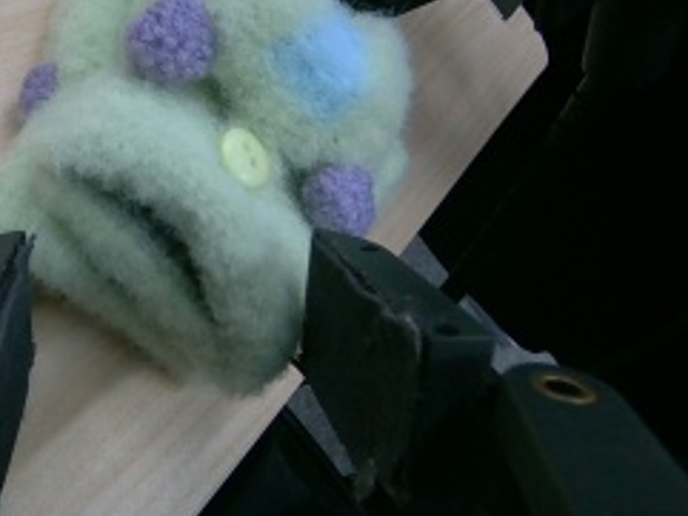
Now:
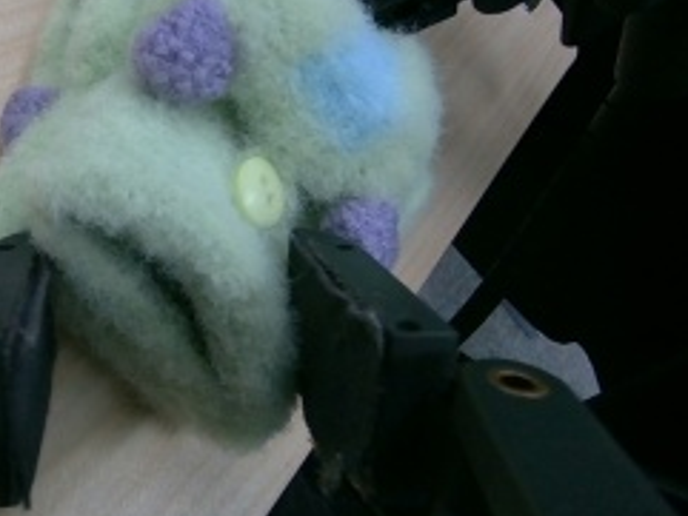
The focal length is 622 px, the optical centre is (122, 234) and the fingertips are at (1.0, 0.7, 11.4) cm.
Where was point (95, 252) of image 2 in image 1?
[95, 208]
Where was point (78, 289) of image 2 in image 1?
[81, 244]
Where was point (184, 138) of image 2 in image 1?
[171, 110]
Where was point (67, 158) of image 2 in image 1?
[66, 123]
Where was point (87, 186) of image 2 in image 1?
[83, 143]
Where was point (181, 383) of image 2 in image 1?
[177, 329]
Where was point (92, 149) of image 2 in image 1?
[87, 115]
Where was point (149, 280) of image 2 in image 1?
[145, 232]
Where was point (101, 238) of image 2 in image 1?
[99, 192]
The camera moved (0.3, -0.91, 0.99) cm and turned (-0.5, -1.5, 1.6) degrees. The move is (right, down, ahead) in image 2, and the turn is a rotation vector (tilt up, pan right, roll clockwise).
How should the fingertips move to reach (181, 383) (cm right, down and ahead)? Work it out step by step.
In image 1: (177, 329)
Lens distortion: small
Without the rotation = (177, 329) rotated by (0.5, 1.5, -1.6) degrees = (196, 322)
Disparity in y = 322 − 383 = -61 px
Pixels from centre = 322 − 234 = 88 px
Depth = (focal length × move down − pixels from centre × move ahead) ÷ disparity = (622 × (-0.91) − 88 × 0.99) ÷ (-61) = (-566.02 − 87.12) ÷ (-61) = -653.14 ÷ (-61) = 10.7 cm
Right of the camera = (x − centre x) × depth ÷ focal length = (181 − 122) × 10.7 ÷ 622 = 1.0 cm
Down from the camera = (y − centre y) × depth ÷ focal length = (383 − 234) × 10.7 ÷ 622 = 2.6 cm
Offset = (right, down, depth) − fingertips = (1.0, 2.6, 10.7) − (1.0, 0.7, 11.4) = (0.0, 1.9, -0.7) cm
Would the fingertips close on that exact spot? maybe
